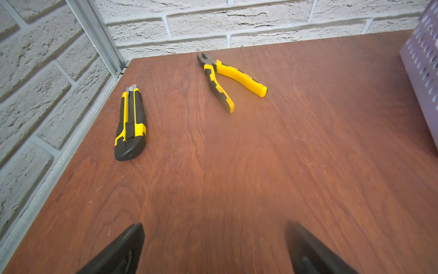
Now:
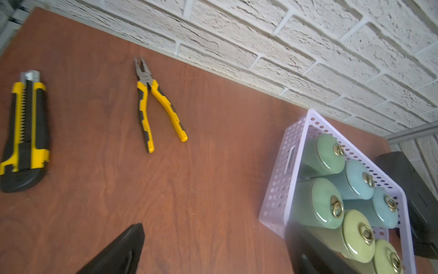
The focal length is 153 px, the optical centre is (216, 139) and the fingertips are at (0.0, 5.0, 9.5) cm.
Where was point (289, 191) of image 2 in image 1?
out of view
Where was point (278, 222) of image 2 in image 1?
out of view
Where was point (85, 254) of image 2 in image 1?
[189, 217]
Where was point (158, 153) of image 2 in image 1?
[239, 112]
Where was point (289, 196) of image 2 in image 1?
out of view
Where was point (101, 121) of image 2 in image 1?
[181, 102]
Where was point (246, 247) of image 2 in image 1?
out of view
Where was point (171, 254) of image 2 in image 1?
[302, 218]
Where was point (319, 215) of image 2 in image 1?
out of view
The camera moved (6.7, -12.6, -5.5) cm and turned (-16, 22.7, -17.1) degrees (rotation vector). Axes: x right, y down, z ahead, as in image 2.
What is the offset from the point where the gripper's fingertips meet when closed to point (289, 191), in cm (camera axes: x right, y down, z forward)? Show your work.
Same point in image 1: out of view, so can't triangulate
Depth: about 26.1 cm
Right of the camera: about 12.5 cm
Down from the camera: about 8.3 cm
From the fingertips = (right, down, depth) - fingertips = (12.5, 8.3, 26.1) - (0.0, 5.0, 9.5) = (12.5, 3.3, 16.6) cm
Is that point where the fingertips would close? no
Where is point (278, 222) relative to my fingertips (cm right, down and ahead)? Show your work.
Same point in image 1: out of view, so can't triangulate
Depth: about 25.0 cm
Right of the camera: about 10.2 cm
Down from the camera: about 12.6 cm
From the fingertips = (right, down, depth) - fingertips = (10.2, 12.6, 25.0) - (0.0, 5.0, 9.5) = (10.2, 7.6, 15.5) cm
Is that point where the fingertips would close? no
